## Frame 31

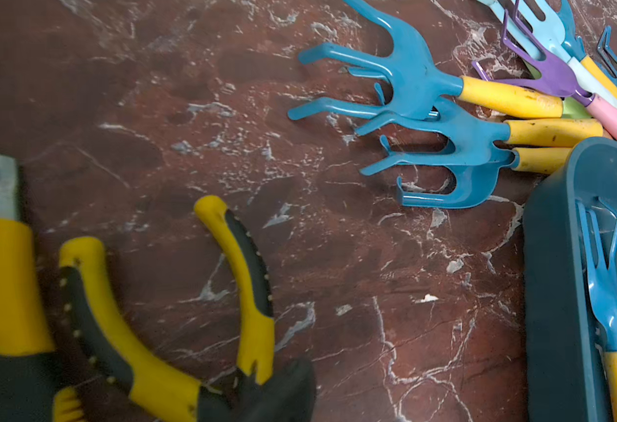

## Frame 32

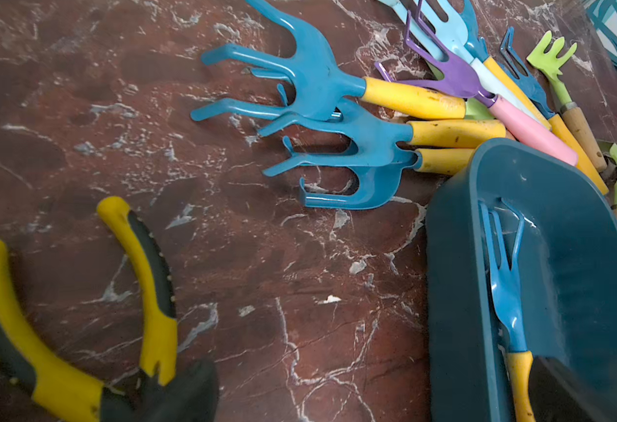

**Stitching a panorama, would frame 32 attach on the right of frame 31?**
yes

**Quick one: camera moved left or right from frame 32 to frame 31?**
left

